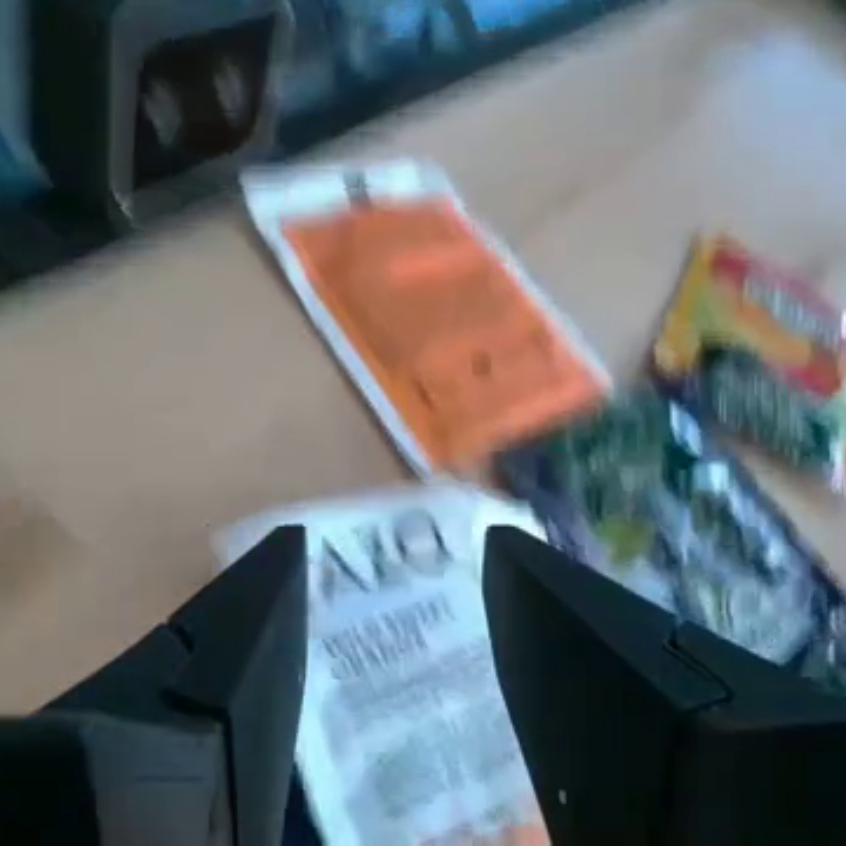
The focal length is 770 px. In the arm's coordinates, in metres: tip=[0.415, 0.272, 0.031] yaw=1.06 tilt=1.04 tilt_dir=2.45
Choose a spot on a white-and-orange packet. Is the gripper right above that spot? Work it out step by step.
White-and-orange packet: at (393, 649)
Going straight down, the gripper lands at: (358, 619)
Offset right in the image ≈ 0.006 m
Offset up in the image ≈ -0.005 m
Image right, in the arm's axes = (cos(yaw), sin(yaw)) = (cos(1.06), sin(1.06)) = (0.489, 0.872)
Image up, in the arm's axes = (-sin(yaw), cos(yaw)) = (-0.872, 0.489)
Move = offset right · image right + offset up · image up = 0.006 · (0.489, 0.872) + (-0.005) · (-0.872, 0.489) = (0.007, 0.003) m
Target = tip + move = (0.415, 0.272) + (0.007, 0.003) = (0.422, 0.275) m
Length of the move = √(0.007² + 0.003²) = 0.008 m
Lined up (within 0.02 m)? 0.008 < 0.02, so yes
